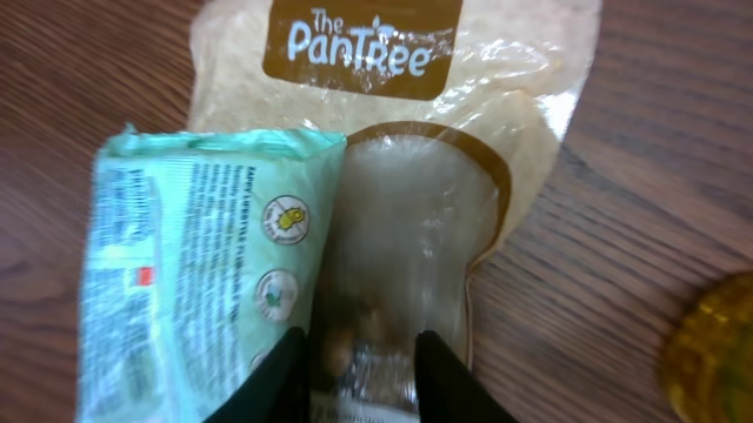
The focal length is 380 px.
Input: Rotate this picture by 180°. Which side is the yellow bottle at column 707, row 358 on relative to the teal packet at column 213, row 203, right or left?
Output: Left.
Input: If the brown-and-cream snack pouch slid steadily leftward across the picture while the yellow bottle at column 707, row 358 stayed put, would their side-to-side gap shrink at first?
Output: No.
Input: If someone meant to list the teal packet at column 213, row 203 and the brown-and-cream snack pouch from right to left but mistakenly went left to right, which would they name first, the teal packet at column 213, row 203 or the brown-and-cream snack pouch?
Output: The teal packet.
